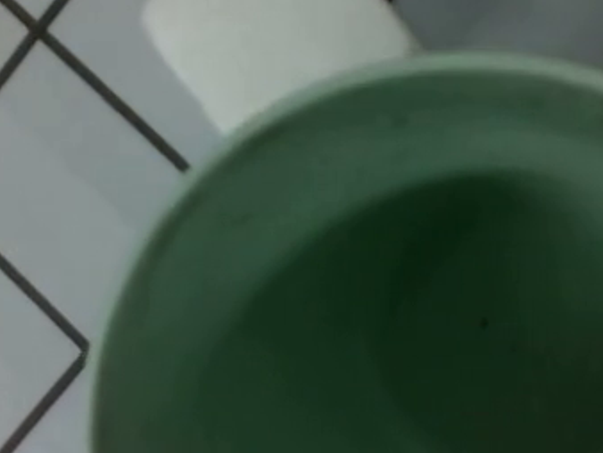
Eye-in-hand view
<question>Distance of the point at (459, 384) from the lens?</question>
<answer>Depth: 0.185 m.</answer>
<question>Looking at this photo, is the point at (536, 359) farther from the camera than the point at (91, 259)?</question>
<answer>no</answer>
<question>So how far away from us is the point at (45, 364) in this picture?</question>
<answer>About 0.222 m from the camera.</answer>
<question>Tell me the distance from the viewpoint to the point at (11, 343).</question>
<answer>About 0.224 m.</answer>
